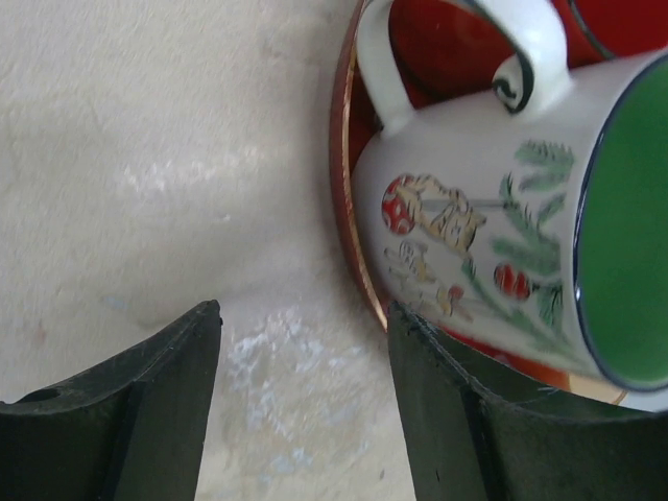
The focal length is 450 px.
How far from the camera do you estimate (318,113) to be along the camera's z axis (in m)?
0.199

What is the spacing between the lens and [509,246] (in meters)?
0.131

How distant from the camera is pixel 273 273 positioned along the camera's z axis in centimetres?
19.7

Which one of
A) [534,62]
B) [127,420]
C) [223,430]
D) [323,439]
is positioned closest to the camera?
[127,420]

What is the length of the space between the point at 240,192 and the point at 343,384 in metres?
0.107

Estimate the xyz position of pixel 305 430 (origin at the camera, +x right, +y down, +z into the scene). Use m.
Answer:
(-0.014, 0.086, 0.215)

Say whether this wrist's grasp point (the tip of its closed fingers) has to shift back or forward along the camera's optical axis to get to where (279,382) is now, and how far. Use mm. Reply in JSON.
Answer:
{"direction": "forward", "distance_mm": 57}

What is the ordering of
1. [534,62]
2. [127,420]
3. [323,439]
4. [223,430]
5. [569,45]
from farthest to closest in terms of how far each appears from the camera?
1. [323,439]
2. [223,430]
3. [569,45]
4. [534,62]
5. [127,420]

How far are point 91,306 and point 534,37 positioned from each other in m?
0.166

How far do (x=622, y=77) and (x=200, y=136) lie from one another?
13.7 centimetres

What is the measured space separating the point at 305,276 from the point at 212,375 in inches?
3.22

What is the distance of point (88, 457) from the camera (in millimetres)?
58

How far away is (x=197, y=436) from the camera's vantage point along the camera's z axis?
11.4 centimetres

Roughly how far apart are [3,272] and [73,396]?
10.4 centimetres

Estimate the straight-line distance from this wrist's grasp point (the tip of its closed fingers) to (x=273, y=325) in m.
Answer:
0.055

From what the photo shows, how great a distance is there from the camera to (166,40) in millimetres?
164

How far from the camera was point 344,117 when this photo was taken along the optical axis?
17.4 centimetres

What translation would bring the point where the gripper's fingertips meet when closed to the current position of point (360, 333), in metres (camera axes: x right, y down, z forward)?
(0.024, 0.013, 0.077)

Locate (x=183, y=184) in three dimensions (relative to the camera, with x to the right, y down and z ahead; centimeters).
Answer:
(-5.9, -2.6, 17.3)

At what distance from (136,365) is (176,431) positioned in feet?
0.062

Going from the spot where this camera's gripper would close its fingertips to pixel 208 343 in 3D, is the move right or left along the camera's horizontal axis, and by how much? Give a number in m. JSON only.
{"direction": "left", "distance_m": 0.025}

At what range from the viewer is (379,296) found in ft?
0.689

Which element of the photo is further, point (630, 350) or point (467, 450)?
point (630, 350)

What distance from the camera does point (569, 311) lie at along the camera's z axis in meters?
0.121

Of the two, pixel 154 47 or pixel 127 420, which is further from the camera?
pixel 154 47

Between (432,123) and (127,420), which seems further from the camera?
(432,123)

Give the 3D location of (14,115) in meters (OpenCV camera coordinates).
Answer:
(-0.105, -0.045, 0.142)
